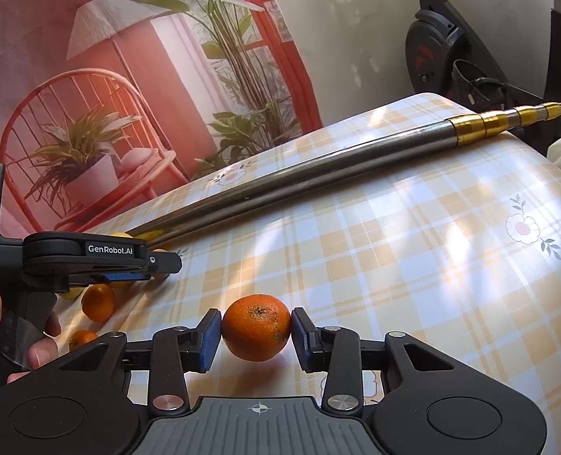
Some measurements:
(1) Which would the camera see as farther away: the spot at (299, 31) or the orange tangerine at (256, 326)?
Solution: The spot at (299, 31)
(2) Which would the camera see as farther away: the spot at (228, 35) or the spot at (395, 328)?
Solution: The spot at (228, 35)
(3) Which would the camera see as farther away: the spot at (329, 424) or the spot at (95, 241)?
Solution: The spot at (95, 241)
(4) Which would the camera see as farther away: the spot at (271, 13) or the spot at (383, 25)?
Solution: The spot at (383, 25)
